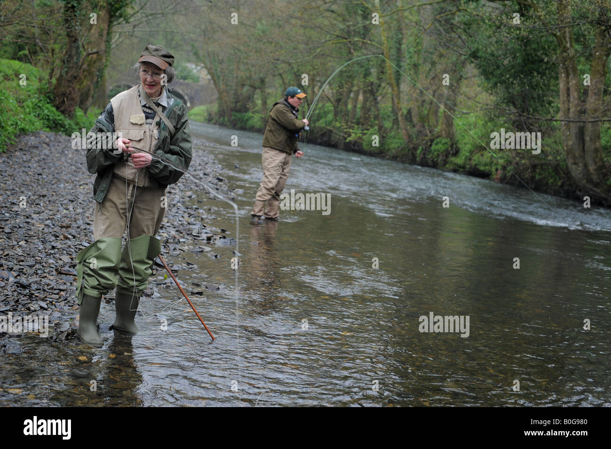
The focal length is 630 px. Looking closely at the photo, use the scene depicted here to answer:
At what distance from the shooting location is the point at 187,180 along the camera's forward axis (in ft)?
48.2

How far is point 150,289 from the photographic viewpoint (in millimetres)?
6184

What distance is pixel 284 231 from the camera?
10.0m

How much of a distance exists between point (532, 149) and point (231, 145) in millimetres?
14651

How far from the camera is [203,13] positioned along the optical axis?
38.0m

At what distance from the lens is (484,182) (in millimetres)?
21859

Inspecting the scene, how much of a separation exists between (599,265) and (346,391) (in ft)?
23.1

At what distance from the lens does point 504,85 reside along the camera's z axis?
1886 centimetres

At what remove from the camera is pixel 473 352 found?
5270mm

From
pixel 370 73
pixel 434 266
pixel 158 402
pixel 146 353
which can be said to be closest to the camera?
pixel 158 402

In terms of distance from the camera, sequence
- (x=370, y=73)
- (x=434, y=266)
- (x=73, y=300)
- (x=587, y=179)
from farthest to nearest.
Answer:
1. (x=370, y=73)
2. (x=587, y=179)
3. (x=434, y=266)
4. (x=73, y=300)

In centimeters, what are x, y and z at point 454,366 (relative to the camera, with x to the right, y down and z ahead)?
(117, 111, 490)

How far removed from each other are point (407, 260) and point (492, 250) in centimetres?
218

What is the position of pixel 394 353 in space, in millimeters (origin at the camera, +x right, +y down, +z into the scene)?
(725, 1051, 5113)

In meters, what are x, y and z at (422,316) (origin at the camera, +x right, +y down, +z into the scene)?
(1.15, 0.91, 6.17)

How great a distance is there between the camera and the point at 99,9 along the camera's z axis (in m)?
19.8

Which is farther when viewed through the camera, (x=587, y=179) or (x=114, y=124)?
(x=587, y=179)

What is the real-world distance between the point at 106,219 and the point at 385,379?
2.34 m

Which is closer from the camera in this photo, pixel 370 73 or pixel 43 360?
pixel 43 360

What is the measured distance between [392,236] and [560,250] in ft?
9.77

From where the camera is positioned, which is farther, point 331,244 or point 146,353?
point 331,244

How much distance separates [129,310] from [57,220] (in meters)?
3.84

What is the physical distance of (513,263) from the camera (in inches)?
365
